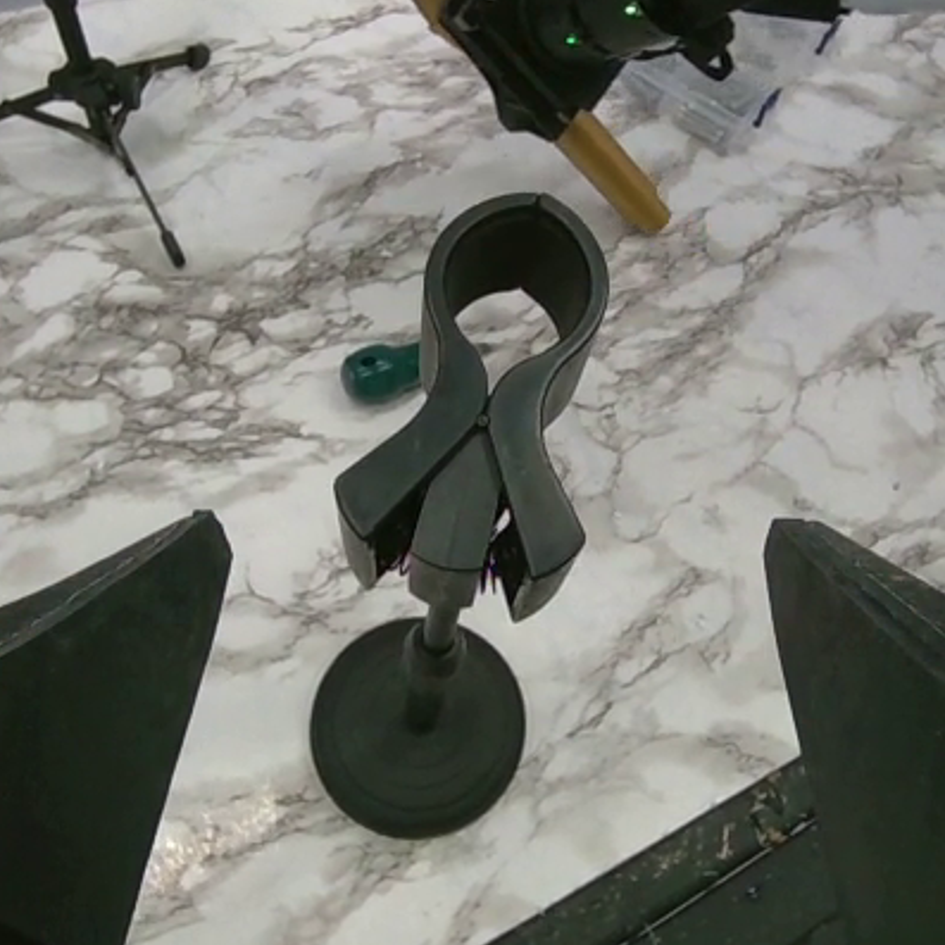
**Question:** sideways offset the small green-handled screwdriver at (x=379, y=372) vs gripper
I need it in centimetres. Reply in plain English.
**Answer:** The lateral shift required before the jaws line up with the small green-handled screwdriver at (x=379, y=372) is 8.9 centimetres to the left.

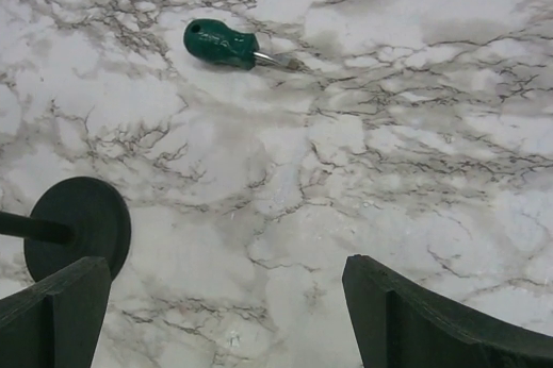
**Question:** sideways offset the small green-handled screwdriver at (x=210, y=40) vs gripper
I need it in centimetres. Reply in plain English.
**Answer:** The lateral shift required before the jaws line up with the small green-handled screwdriver at (x=210, y=40) is 1.8 centimetres to the left.

